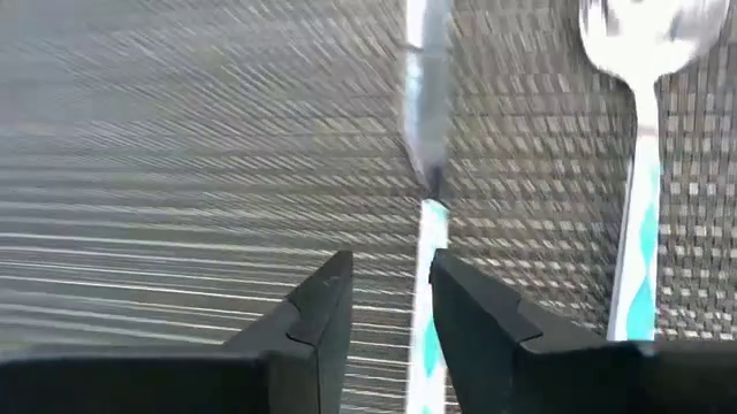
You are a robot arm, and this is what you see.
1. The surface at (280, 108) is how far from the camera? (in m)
Maybe 0.152 m.
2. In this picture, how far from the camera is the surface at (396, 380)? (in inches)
It's roughly 5.9 in from the lens.
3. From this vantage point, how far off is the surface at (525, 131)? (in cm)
Roughly 13.6 cm.
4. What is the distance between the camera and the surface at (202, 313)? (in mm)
Maybe 165 mm.
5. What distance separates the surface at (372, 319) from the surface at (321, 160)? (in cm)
roughly 6.7 cm
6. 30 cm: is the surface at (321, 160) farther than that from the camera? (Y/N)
N
